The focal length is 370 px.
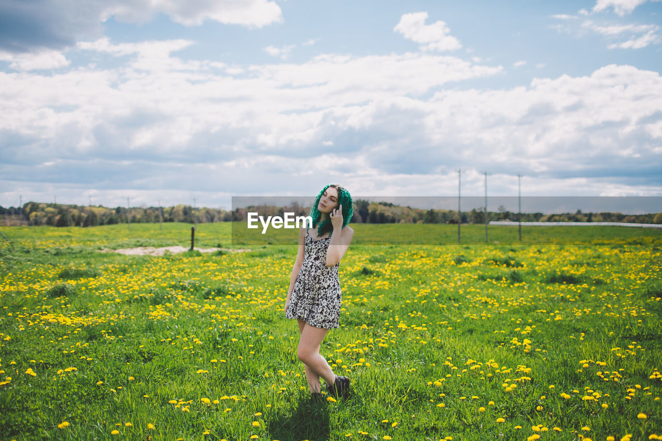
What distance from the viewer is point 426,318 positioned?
8.30 m

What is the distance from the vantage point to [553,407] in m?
4.38

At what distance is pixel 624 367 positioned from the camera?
17.9ft

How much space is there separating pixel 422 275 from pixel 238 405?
34.2 ft

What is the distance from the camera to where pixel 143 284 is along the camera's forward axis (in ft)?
38.0

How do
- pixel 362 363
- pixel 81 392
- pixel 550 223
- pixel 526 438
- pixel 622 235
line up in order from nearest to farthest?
pixel 526 438
pixel 81 392
pixel 362 363
pixel 622 235
pixel 550 223

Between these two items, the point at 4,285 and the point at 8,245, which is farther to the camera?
the point at 8,245

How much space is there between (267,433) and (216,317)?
178 inches

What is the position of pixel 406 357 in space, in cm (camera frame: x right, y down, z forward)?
(119, 217, 593)

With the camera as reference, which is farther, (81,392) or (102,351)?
(102,351)

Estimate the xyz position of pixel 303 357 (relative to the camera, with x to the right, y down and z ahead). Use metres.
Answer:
(-0.30, 1.53, 4.17)

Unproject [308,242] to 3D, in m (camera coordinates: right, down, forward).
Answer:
(-0.27, 0.27, 4.53)

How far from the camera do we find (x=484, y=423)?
412cm

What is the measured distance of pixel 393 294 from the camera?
10398mm

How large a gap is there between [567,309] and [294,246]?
19.7 m

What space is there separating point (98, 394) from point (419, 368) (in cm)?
425

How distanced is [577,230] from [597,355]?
52.7m

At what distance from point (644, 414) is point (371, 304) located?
20.0 feet

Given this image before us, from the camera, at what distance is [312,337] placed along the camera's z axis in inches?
165

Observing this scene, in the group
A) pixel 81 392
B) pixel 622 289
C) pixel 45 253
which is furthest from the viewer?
pixel 45 253

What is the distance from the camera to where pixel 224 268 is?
15461mm

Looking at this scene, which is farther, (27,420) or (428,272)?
(428,272)

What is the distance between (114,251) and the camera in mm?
23109
